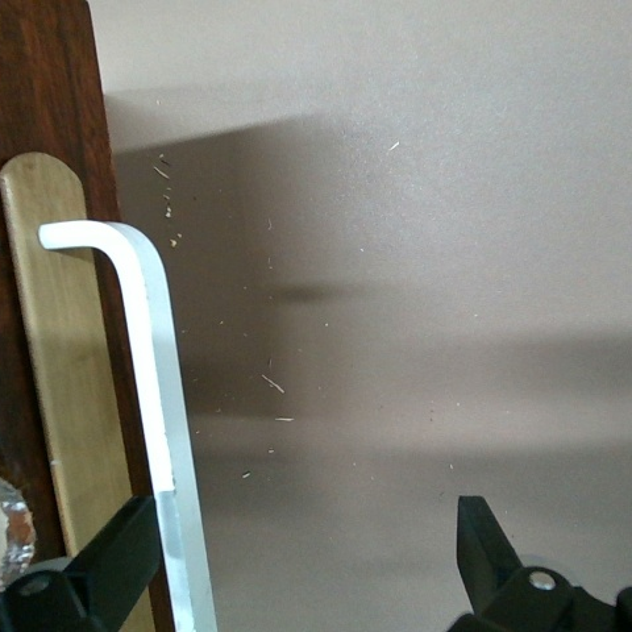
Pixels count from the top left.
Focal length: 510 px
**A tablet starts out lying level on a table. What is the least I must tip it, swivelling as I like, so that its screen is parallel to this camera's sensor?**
approx. 22°

